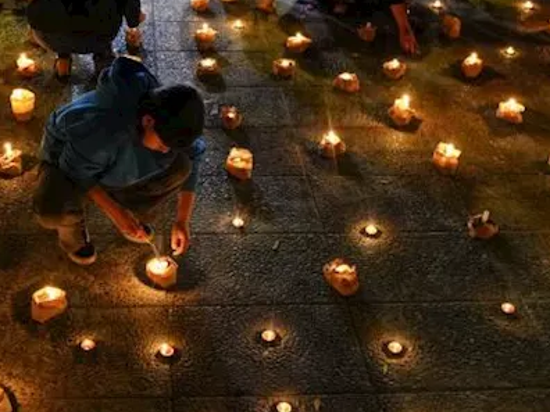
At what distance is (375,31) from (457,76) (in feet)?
2.78

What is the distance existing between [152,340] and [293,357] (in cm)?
62

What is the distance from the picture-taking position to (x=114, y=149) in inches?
133

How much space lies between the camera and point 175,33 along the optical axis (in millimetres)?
6492

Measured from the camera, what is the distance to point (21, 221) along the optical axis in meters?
4.11

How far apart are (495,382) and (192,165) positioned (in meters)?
1.58

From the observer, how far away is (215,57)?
6150 millimetres

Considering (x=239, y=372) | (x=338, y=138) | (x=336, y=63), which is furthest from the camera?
(x=336, y=63)

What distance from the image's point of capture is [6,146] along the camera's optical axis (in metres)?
4.69

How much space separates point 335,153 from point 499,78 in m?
1.87

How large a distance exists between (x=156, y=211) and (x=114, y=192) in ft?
1.82

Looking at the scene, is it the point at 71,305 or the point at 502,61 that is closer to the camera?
the point at 71,305

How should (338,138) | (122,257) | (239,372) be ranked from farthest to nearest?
(338,138), (122,257), (239,372)

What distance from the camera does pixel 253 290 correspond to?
3.82m

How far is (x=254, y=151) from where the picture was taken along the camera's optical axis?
500 centimetres

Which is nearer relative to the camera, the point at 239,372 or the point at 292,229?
the point at 239,372

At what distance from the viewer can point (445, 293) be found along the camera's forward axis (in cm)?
395

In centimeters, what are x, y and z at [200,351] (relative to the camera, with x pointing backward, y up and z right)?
(-343, -63, -33)

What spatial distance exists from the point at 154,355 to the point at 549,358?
1699mm

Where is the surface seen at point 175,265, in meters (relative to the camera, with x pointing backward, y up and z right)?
(-3.88, -0.29, -0.50)

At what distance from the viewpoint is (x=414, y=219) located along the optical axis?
4.48 meters

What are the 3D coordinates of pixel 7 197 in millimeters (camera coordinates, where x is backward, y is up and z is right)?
(-4285, 47, -1483)

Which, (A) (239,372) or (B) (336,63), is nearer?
(A) (239,372)
